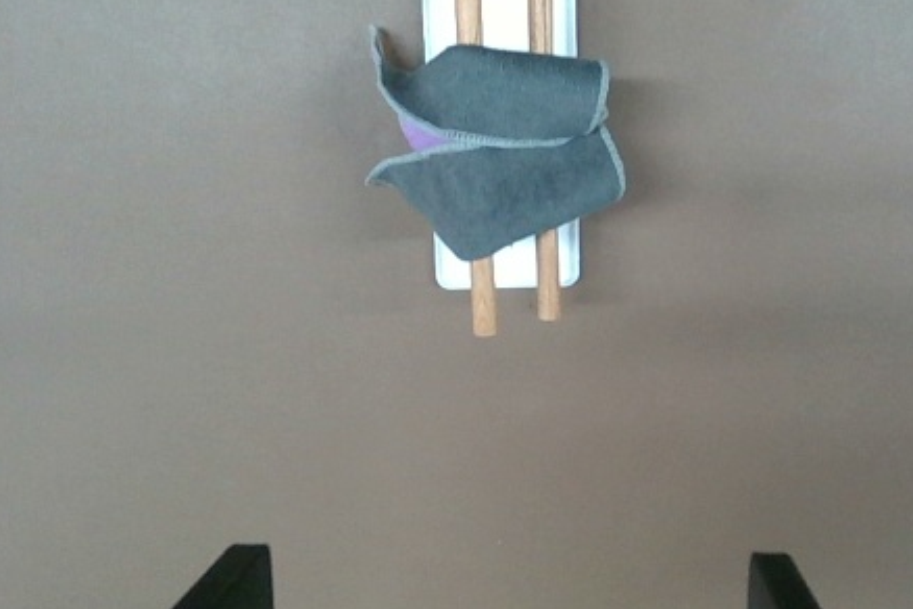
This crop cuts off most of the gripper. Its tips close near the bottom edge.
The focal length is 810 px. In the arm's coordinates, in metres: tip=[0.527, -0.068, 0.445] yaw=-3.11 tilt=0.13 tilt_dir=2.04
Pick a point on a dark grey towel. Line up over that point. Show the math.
Dark grey towel: at (511, 159)
Where the gripper would land: (515, 256)
Gap right in the picture ~ 0.000 m
Gap up in the picture ~ 0.074 m
Picture right, in the arm's axes = (cos(yaw), sin(yaw)) = (cos(-3.11), sin(-3.11)) = (-1.000, -0.032)
Picture up, in the arm's axes = (-sin(yaw), cos(yaw)) = (0.032, -1.000)
Move = gap right * picture right + gap up * picture up = 0.000 * (-1.000, -0.032) + 0.074 * (0.032, -1.000) = (0.002, -0.074) m
Goal = tip + move = (0.527, -0.068) + (0.002, -0.074) = (0.529, -0.142) m
Distance to move = sqrt(0.002**2 + (-0.074)**2) = 0.074 m
Already lined up (within 0.02 m)? 0.074 >= 0.02, so no
